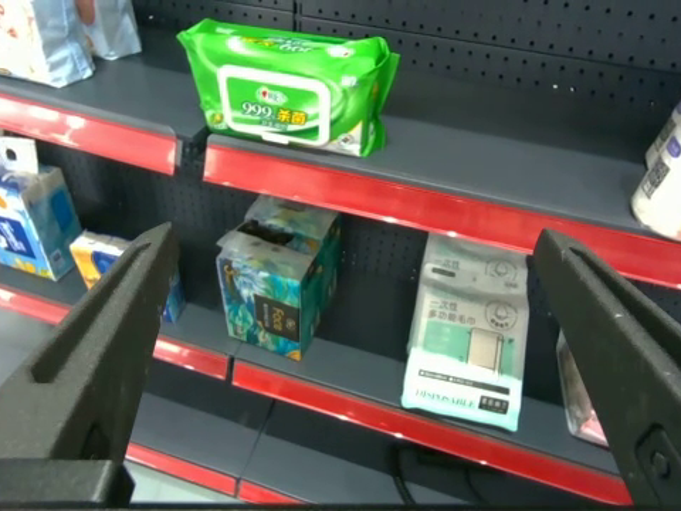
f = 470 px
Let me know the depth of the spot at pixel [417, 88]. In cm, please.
62.5
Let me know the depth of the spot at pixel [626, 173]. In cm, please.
50.5
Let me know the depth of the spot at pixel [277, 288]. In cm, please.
63.7
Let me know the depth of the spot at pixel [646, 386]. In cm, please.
9.0
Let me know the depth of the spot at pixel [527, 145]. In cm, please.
53.2
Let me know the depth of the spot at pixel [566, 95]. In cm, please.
63.0
